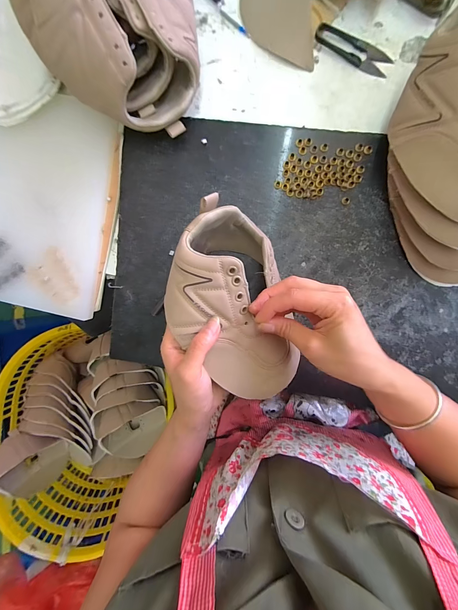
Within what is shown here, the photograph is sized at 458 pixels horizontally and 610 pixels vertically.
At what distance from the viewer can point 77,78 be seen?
0.925ft

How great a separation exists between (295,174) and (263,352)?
22.8 centimetres

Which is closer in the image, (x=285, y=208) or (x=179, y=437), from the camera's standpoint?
(x=179, y=437)

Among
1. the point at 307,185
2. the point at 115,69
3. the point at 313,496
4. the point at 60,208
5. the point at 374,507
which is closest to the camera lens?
the point at 374,507

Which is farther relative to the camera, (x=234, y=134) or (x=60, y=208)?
(x=60, y=208)

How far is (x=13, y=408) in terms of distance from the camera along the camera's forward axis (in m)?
0.756

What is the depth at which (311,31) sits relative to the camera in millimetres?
329

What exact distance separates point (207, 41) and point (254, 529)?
539 mm

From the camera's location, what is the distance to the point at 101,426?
0.680 m

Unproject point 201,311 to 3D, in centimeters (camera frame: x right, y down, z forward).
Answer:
(-2.6, 0.6, 25.4)

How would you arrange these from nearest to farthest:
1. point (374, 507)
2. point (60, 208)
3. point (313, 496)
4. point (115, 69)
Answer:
point (374, 507) → point (313, 496) → point (115, 69) → point (60, 208)

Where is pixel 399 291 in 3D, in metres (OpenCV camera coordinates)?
(0.220, -0.018, 0.346)

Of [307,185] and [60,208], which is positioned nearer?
[307,185]

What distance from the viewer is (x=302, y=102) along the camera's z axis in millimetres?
348

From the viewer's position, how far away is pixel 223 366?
10.49 inches

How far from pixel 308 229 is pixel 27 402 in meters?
0.853

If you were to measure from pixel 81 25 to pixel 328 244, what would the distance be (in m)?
0.342

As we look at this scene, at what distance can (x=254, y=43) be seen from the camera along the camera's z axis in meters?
0.341

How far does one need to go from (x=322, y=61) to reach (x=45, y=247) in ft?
1.462

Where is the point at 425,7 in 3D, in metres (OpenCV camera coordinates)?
(0.227, -0.343, 0.309)

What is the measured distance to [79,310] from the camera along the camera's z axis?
39.9 cm

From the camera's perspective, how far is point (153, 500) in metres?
0.303

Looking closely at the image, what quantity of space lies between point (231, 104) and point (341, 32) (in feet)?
0.495
